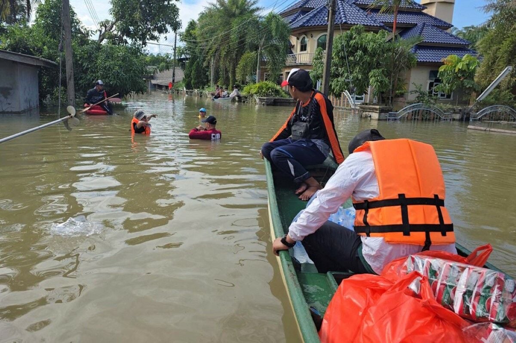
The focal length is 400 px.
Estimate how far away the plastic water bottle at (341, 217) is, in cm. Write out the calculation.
Opposite edges: (328, 218), (354, 218)
Actual size ≈ 25.5 cm
Size in the image = 354 - 328 = 26 px
Depth = focal length * actual size / size in the image = 400 * 25.5 / 26 = 392.3 cm
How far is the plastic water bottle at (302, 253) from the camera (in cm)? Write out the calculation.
Opposite edges: (297, 241), (311, 264)
Actual size ≈ 21.3 cm
Size in the image = sqrt((311 - 297)^2 + (264 - 241)^2) = 27 px
Depth = focal length * actual size / size in the image = 400 * 21.3 / 27 = 315.6 cm
